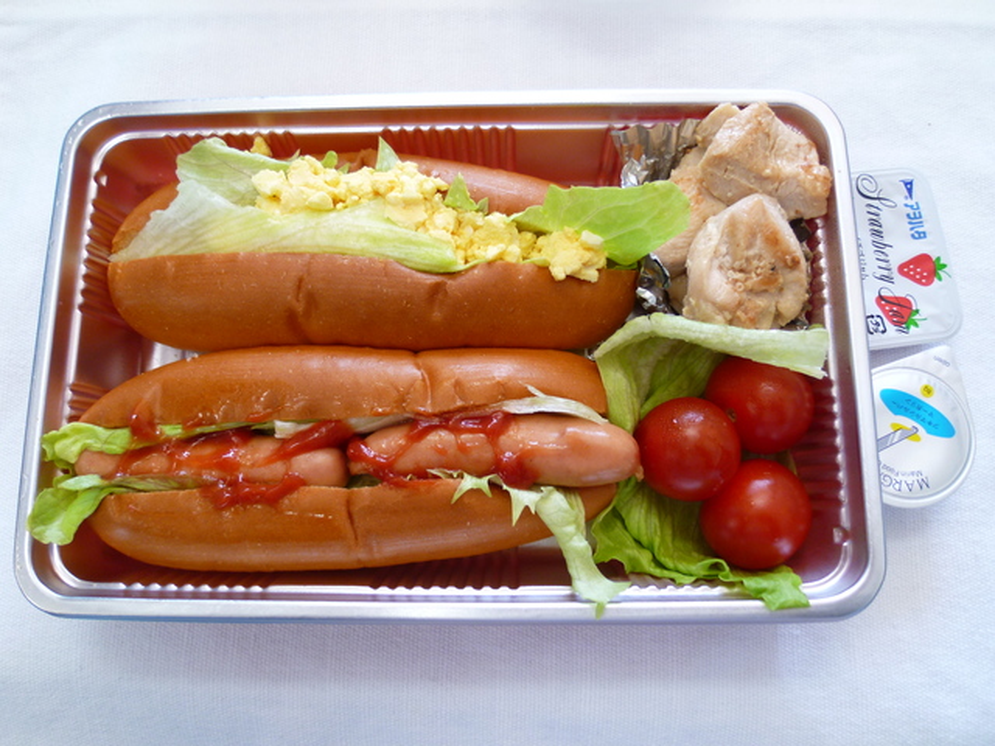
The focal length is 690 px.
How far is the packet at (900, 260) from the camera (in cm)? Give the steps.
Edges: (893, 169), (916, 345)
True size ≈ 5.8 cm
Size in pixels = √((916 − 893)² + (345 − 169)²) = 177 px
Distance = focal length × true size / size in pixels = 690 × 5.8 / 177 = 22.6 cm
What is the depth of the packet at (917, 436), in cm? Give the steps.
Edges: (918, 353), (931, 504)
True size ≈ 4.8 cm
Size in pixels = √((931 − 918)² + (504 − 353)²) = 152 px
Distance = focal length × true size / size in pixels = 690 × 4.8 / 152 = 21.8 cm
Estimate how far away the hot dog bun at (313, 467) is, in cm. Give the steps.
Edges: (78, 456), (638, 456)
True size ≈ 16.2 cm
Size in pixels = 638 − 78 = 560 px
Distance = focal length × true size / size in pixels = 690 × 16.2 / 560 = 20.0 cm
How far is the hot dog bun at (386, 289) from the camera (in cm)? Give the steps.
Edges: (108, 273), (634, 273)
True size ≈ 16.1 cm
Size in pixels = 634 − 108 = 526 px
Distance = focal length × true size / size in pixels = 690 × 16.1 / 526 = 21.1 cm
